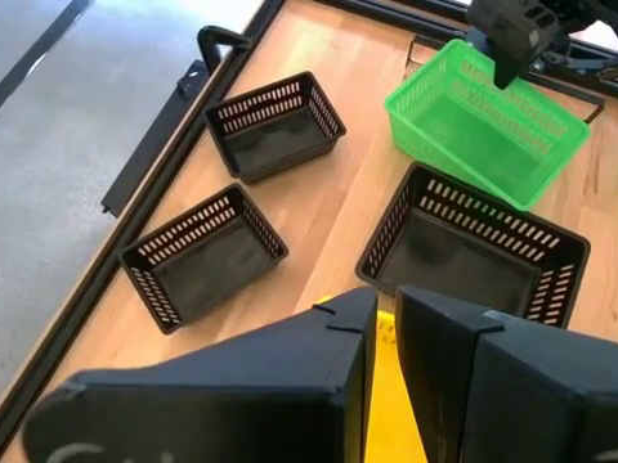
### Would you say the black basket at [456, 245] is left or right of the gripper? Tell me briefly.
Easy: right.

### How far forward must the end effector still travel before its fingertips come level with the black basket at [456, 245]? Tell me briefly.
Approximately 25.9 cm.

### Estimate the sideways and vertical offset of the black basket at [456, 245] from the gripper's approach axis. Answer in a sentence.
Go 8.8 cm right and 8.2 cm down.

